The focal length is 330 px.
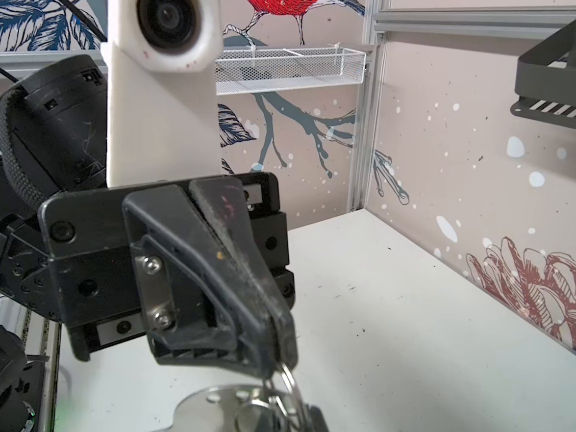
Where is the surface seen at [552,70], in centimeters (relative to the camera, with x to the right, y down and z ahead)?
(28.3, -14.5, 35.9)

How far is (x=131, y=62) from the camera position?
12.1 centimetres

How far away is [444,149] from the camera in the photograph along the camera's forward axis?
2.246 ft

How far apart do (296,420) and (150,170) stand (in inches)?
4.32

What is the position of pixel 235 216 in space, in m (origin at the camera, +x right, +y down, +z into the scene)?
(-0.018, 0.001, 0.115)

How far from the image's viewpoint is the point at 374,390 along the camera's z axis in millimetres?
448

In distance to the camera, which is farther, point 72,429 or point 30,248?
point 72,429

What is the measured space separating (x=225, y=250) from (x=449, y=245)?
0.715 metres

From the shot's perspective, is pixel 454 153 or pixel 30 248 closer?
pixel 30 248

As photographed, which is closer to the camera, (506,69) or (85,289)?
(85,289)

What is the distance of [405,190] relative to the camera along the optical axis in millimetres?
799

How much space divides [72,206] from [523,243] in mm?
675

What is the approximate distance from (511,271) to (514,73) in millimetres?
321

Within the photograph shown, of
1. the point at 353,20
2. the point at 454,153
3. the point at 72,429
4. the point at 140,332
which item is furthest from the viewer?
the point at 353,20

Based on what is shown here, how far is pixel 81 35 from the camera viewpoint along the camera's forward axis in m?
0.543

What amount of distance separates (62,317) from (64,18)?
57.1 centimetres

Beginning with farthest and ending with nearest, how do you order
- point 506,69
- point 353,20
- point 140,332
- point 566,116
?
point 353,20 > point 506,69 > point 566,116 > point 140,332

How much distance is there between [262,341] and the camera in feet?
0.250

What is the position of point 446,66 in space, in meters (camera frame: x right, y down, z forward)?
(0.304, -0.267, 0.646)

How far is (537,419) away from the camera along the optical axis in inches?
16.15

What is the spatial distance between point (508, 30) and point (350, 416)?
0.566 meters

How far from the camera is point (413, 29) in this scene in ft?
2.172

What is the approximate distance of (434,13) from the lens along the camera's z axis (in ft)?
1.984
